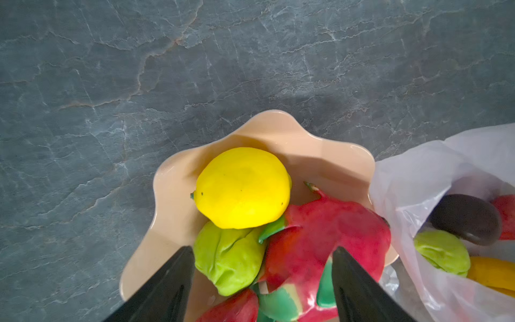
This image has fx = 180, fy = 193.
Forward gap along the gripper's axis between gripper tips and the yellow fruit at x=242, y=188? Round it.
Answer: 5 cm.
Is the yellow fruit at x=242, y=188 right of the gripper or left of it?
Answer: Left.
